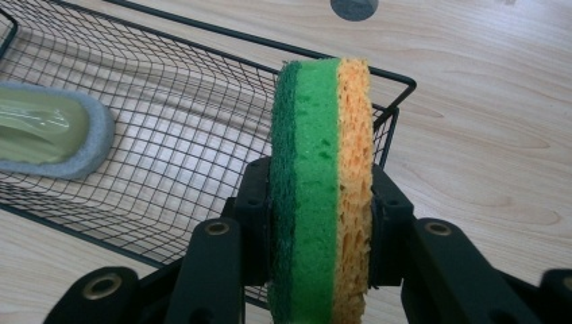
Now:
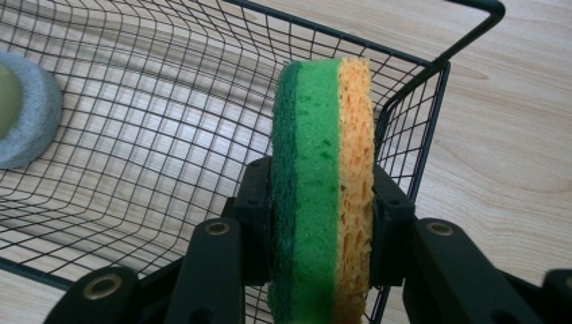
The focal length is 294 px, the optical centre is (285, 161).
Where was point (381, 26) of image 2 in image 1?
hidden
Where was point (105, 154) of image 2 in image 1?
[146, 170]
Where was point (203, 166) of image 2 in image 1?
[221, 181]
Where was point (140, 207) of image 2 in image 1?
[171, 211]
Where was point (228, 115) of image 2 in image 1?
[242, 141]
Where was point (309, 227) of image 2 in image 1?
moved
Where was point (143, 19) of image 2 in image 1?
[180, 68]
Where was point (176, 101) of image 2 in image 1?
[201, 130]
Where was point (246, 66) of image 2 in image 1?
[256, 105]
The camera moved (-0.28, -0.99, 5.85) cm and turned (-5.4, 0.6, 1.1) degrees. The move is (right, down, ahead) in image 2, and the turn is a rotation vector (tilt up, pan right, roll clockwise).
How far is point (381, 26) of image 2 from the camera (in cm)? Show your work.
Same point in image 1: hidden, so can't triangulate
Depth ≈ 21.7 cm
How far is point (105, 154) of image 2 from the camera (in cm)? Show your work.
Same point in image 1: (146, 170)
Lens distortion: small
Without the rotation = (146, 170) rotated by (5.4, -0.6, -1.1) degrees = (142, 145)
Shift in x = 142 − 105 = 37 px
Pixels from centre = 142 − 285 = -143 px
Depth = (focal length × move right − pixels from centre × move ahead) / shift = (294 × (-0.28) − (-143) × 5.85) / 37 = (-82.32 − (-836.55)) / 37 = 754.23 / 37 = 20.4 cm
